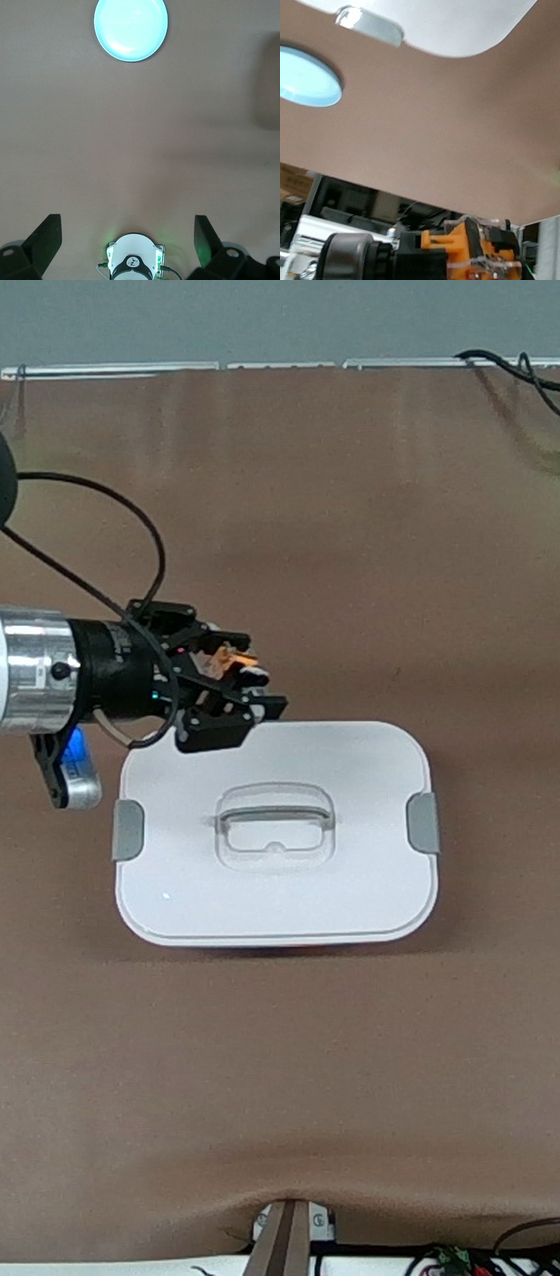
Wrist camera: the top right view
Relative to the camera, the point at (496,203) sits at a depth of 125.8 centimeters.
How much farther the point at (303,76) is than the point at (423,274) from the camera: 66.5 centimeters.
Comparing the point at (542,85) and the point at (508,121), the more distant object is the point at (508,121).
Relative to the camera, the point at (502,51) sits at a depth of 58.5 centimeters.
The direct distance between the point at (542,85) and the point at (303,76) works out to 47.1 centimeters.
